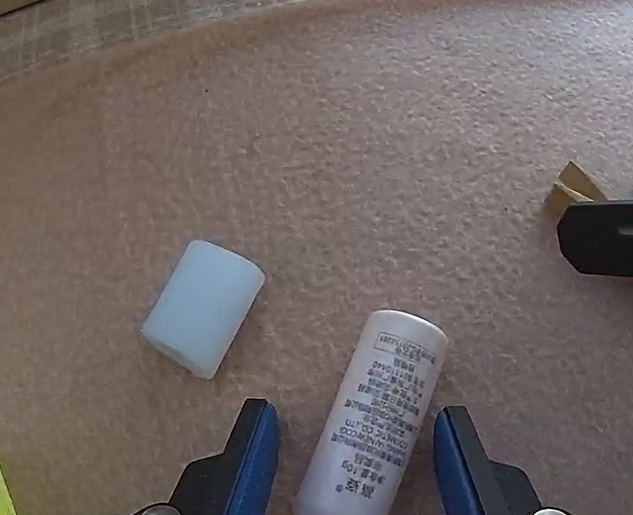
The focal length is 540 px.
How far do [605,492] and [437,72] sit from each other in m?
0.144

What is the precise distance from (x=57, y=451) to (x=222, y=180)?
8.9cm

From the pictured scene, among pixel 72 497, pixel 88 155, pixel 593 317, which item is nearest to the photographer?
pixel 72 497

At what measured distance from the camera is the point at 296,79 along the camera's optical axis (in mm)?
173

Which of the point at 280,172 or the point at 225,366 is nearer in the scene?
the point at 225,366

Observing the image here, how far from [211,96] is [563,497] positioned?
159mm

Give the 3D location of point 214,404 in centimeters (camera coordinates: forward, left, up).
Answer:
(12.9, 2.6, -3.6)

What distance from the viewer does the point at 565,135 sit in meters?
0.167

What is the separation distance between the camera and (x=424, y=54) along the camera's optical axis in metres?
0.180

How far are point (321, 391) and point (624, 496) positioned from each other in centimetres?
8.8

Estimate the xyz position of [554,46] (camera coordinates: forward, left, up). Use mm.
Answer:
(187, -92, 84)

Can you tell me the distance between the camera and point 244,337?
0.136 m

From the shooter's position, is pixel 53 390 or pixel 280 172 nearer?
pixel 53 390

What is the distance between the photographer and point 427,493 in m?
0.120

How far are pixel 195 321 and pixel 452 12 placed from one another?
152 mm

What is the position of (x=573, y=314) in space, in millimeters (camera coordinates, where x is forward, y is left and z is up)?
(140, -73, -16)

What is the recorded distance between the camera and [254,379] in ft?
0.432

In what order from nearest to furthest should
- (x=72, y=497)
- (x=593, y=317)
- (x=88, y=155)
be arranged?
1. (x=72, y=497)
2. (x=593, y=317)
3. (x=88, y=155)

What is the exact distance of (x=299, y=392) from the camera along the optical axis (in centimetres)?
13.1

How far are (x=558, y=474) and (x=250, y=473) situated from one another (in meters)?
0.081

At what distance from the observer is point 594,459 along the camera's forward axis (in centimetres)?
12.2

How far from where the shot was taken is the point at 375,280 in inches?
5.65

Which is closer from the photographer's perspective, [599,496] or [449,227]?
[599,496]
